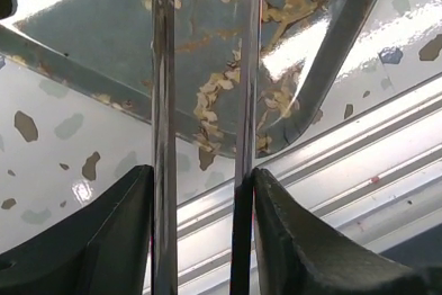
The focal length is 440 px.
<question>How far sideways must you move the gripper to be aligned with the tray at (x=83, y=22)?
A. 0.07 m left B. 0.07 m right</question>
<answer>A. 0.07 m left</answer>
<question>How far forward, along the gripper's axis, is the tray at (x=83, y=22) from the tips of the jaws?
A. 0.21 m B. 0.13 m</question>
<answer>B. 0.13 m</answer>
